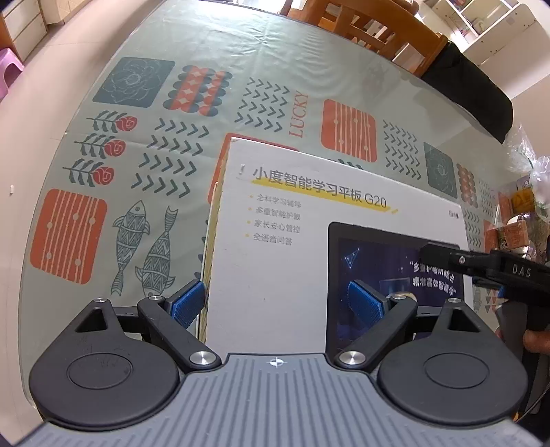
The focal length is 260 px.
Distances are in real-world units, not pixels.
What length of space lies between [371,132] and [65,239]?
1.541 feet

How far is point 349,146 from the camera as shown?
0.367 m

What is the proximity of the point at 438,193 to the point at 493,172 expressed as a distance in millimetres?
359

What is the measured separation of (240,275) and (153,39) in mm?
432

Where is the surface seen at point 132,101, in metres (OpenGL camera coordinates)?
(-0.200, 0.164, -0.282)

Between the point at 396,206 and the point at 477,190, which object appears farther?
the point at 477,190

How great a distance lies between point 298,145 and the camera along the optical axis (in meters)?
0.339

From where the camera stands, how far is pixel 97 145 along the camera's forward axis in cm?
25.5

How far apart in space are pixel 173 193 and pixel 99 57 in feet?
5.137

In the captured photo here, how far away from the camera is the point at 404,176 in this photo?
39.0 centimetres

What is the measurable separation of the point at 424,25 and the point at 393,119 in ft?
1.323

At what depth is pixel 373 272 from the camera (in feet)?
0.530

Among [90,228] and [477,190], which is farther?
[477,190]

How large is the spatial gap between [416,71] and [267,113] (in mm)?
573

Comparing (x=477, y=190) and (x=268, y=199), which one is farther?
(x=477, y=190)

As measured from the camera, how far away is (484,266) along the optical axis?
0.133 m

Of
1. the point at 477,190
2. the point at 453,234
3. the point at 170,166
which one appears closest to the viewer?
the point at 453,234

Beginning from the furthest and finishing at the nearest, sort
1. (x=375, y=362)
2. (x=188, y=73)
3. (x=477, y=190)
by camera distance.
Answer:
(x=477, y=190) → (x=188, y=73) → (x=375, y=362)

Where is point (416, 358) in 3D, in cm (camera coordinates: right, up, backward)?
(3.7, -3.7, -5.4)

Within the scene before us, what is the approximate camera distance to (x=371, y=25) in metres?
0.667

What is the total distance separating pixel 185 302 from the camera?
10.8cm

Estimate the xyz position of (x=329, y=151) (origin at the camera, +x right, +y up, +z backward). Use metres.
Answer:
(0.074, 0.100, -0.353)

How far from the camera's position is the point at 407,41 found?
0.525 metres
